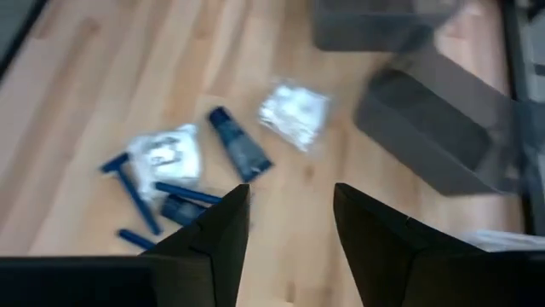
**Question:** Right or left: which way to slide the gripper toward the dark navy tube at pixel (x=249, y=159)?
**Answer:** Left

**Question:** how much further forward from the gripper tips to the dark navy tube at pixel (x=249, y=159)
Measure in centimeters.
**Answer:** 23.4 cm

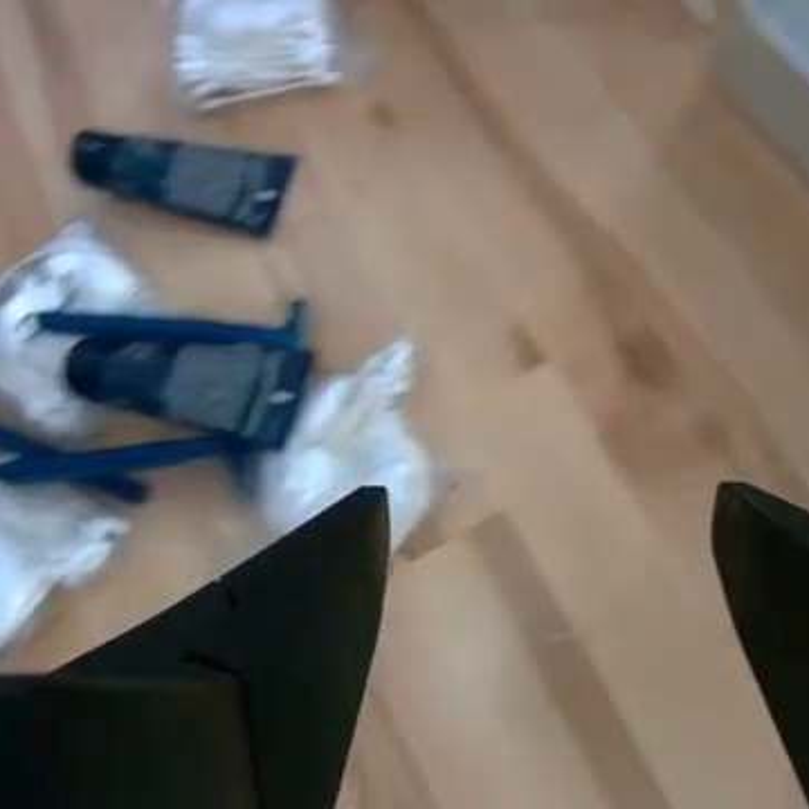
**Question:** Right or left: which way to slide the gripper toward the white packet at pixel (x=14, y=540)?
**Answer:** Left

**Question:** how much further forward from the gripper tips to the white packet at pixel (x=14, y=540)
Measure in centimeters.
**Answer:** 16.2 cm

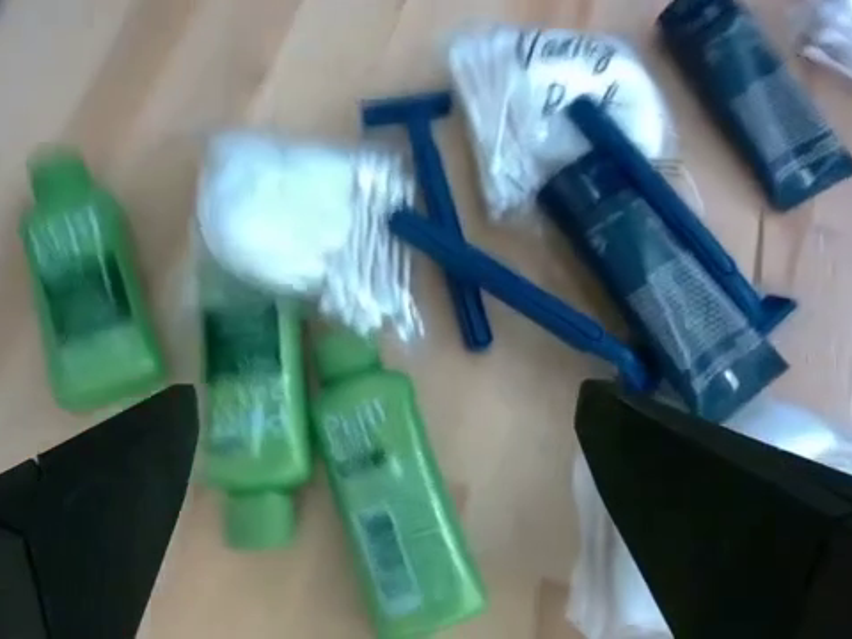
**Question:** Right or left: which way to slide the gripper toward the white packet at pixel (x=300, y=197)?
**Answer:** Left

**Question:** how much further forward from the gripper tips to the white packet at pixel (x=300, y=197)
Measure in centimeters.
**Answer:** 10.6 cm

